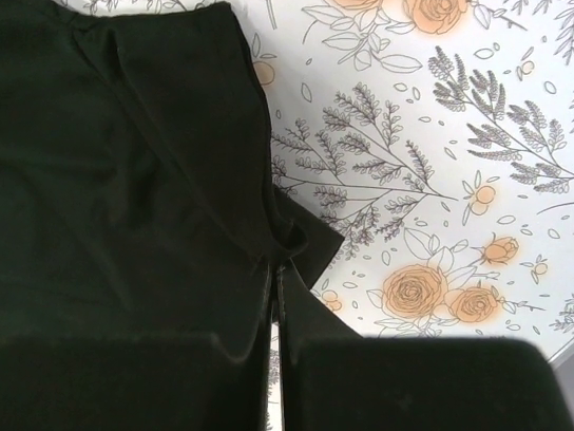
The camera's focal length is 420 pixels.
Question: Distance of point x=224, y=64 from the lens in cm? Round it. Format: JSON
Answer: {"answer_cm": 19}

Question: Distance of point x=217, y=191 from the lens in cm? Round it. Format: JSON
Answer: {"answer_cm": 20}

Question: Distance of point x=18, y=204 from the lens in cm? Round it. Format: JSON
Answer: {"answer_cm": 20}

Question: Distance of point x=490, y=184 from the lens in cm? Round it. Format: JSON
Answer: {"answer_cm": 23}

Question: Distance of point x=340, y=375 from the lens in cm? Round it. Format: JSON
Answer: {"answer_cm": 3}

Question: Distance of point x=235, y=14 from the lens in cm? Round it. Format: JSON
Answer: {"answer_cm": 19}

